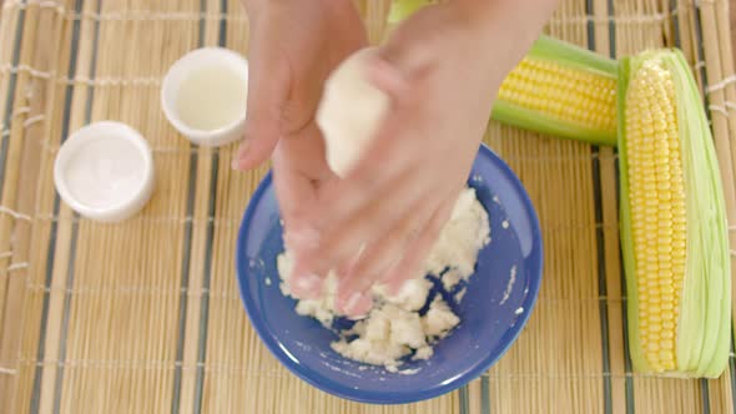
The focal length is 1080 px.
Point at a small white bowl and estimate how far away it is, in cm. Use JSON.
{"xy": [105, 171], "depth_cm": 69.3}
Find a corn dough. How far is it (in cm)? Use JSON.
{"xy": [404, 308], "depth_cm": 65.2}
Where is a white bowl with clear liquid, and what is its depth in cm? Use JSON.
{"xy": [207, 96], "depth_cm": 70.8}
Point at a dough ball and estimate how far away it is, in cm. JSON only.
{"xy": [349, 111], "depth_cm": 48.5}
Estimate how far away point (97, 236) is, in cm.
69.8
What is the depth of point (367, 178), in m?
0.457
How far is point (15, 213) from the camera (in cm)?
68.9
